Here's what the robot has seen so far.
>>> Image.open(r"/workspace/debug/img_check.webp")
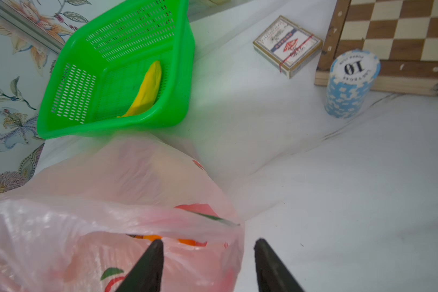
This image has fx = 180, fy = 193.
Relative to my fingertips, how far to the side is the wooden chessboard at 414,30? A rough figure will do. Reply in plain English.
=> 231 mm to the right to line up with the wooden chessboard at 414,30.
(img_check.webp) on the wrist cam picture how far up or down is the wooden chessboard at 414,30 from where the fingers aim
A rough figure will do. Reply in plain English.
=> It's 105 mm up.
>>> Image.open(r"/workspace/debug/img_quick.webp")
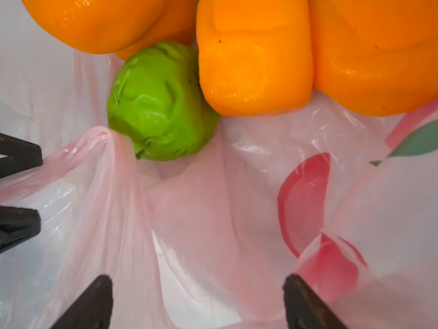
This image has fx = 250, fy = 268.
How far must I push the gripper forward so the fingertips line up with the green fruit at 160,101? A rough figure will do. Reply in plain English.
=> 65 mm from the fingertips.
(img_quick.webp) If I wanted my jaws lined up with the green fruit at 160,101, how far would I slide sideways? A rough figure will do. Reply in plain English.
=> Roughly 16 mm to the left for the green fruit at 160,101.
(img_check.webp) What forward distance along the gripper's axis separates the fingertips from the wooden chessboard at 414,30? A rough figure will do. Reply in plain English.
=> Roughly 167 mm.
